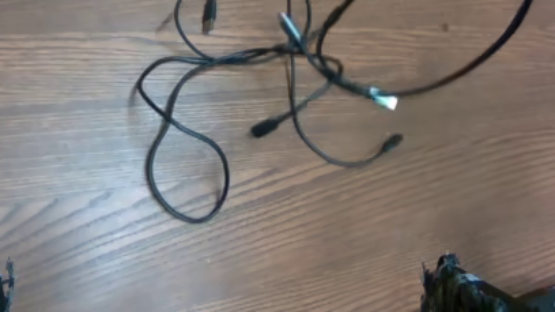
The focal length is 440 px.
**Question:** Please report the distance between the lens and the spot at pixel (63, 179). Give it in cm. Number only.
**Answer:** 39.1

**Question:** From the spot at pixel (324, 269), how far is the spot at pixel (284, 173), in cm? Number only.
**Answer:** 11.0

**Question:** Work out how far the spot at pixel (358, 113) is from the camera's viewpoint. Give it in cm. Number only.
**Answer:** 55.4

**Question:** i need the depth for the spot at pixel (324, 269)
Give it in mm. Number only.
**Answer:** 495

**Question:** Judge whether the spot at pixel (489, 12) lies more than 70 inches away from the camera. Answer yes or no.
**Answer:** no

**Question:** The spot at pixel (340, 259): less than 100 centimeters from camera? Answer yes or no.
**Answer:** yes

